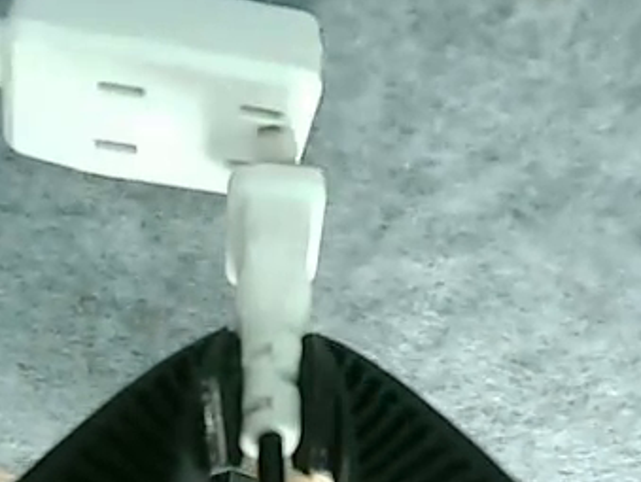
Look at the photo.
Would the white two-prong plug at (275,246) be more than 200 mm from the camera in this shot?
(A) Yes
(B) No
B
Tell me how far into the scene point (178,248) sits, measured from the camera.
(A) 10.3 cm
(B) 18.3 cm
B
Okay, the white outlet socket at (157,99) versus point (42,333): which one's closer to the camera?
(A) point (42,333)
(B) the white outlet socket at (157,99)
B
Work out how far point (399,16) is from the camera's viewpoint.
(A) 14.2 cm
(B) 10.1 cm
A
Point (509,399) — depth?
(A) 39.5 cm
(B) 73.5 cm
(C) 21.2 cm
C
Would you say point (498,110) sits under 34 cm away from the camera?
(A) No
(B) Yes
B
